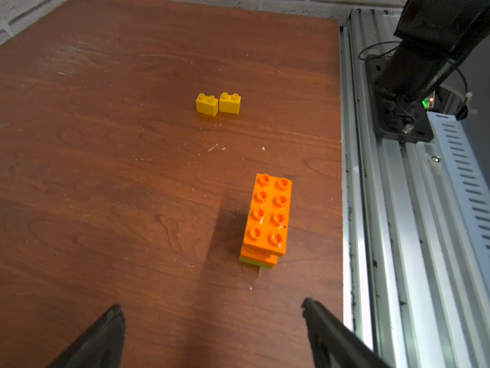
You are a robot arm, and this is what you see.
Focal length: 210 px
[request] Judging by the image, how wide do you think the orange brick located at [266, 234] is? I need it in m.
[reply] ~0.033 metres
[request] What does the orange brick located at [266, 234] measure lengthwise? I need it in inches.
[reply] ~2.5 inches
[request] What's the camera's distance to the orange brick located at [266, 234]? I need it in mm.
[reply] ~168 millimetres
